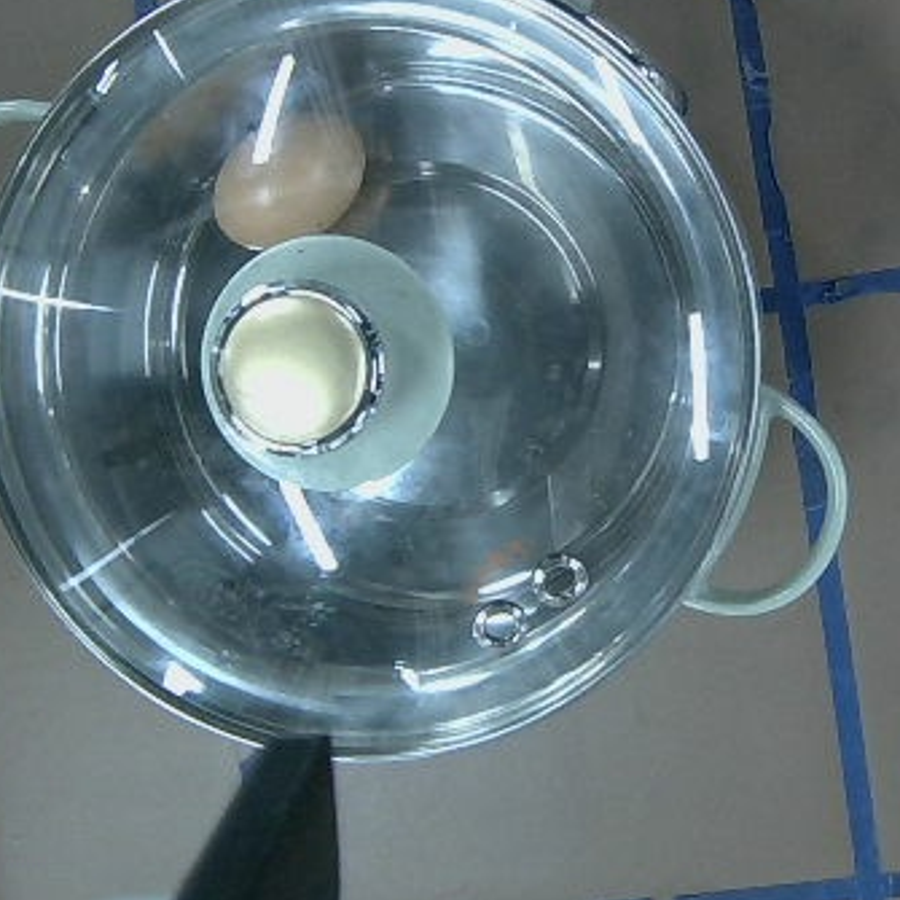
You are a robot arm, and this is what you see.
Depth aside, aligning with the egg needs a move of 12 cm left and 7 cm up.
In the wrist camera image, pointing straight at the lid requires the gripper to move up.
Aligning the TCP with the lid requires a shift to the left.
